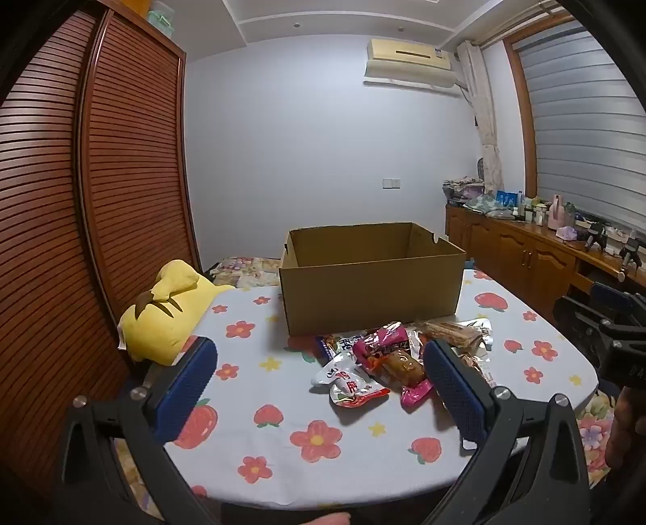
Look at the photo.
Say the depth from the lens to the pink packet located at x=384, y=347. About 11.2 inches.
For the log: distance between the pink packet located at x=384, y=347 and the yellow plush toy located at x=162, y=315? Roughly 20.5 inches in a straight line.
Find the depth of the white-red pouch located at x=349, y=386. 10.3 inches from the camera.
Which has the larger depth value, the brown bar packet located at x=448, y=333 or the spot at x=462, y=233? The spot at x=462, y=233 lies farther out.
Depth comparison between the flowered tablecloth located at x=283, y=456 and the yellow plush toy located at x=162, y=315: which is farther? The yellow plush toy sits farther back.
